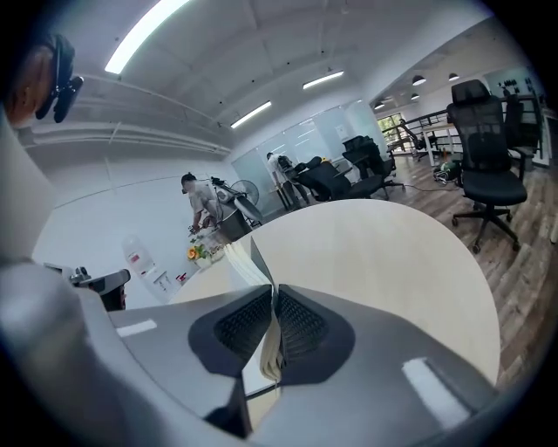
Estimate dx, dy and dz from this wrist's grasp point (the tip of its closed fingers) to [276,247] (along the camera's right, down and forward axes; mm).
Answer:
(1, 45, 370)

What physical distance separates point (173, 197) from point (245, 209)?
67.39 inches

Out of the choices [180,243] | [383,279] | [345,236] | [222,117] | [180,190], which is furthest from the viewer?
[222,117]

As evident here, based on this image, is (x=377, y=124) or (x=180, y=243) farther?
(x=377, y=124)

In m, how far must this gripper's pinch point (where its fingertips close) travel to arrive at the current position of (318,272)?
0.200

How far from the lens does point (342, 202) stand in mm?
545

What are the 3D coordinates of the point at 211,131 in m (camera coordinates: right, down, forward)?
(-1.956, -2.618, 3.167)

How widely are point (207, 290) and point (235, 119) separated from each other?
16.039 ft

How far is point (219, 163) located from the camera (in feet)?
13.306

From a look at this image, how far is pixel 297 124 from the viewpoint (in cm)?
370.6

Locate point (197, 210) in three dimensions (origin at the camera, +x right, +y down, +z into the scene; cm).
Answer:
(-97.4, -12.1, 143.7)

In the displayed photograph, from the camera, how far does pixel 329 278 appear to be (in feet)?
0.795

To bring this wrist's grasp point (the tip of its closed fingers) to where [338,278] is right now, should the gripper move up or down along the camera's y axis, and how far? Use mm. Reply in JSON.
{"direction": "down", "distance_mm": 60}

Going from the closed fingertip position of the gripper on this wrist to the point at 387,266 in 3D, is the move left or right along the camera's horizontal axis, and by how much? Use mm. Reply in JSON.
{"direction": "right", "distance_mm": 204}

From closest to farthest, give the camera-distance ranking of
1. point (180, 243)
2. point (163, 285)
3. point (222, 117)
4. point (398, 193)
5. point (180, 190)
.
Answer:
point (163, 285) → point (398, 193) → point (180, 243) → point (180, 190) → point (222, 117)

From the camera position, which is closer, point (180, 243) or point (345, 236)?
point (345, 236)

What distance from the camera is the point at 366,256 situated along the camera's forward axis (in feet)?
0.785

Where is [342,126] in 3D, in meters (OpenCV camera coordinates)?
(2.110, -3.128, 3.538)

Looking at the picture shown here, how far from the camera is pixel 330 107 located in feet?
11.010

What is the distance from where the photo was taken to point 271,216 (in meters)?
4.266

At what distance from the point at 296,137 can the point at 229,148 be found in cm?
233.3

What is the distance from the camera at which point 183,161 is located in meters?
2.591

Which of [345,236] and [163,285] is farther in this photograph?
[163,285]

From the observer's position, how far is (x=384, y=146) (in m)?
3.509

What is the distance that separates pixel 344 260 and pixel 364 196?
133.5 cm

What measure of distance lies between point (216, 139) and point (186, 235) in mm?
3638

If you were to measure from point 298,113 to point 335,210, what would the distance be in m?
4.623
